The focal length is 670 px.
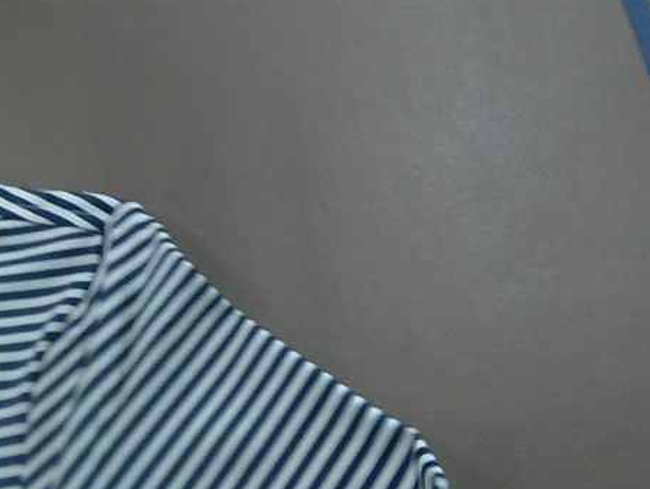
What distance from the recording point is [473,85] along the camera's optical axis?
24.8 centimetres

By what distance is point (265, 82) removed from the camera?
26.0 centimetres

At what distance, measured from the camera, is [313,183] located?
9.48 inches

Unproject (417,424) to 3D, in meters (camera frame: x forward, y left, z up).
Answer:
(0.205, -0.028, -0.055)

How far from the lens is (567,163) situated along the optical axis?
0.231 m

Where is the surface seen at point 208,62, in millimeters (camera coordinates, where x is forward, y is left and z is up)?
(268, 47, 73)

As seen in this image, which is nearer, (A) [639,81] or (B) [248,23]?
(A) [639,81]

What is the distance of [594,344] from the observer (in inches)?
8.15

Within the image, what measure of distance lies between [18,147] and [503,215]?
0.617 ft

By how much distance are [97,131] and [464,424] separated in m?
0.175

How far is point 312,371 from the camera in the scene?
0.211 meters

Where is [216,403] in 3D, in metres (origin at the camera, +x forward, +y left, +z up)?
(0.211, 0.034, -0.050)

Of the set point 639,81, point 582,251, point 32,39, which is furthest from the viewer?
point 32,39

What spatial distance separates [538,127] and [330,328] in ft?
0.341

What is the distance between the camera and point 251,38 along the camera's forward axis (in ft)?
0.885

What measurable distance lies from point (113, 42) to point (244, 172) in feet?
0.290

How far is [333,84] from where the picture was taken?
25.6 cm

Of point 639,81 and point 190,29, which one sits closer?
point 639,81

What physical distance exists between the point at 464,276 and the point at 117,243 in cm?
11.9

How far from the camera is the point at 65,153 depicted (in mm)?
259

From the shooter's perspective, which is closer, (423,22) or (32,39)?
(423,22)

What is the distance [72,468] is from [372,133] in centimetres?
14.9

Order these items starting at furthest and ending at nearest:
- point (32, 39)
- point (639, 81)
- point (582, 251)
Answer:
point (32, 39) > point (639, 81) > point (582, 251)
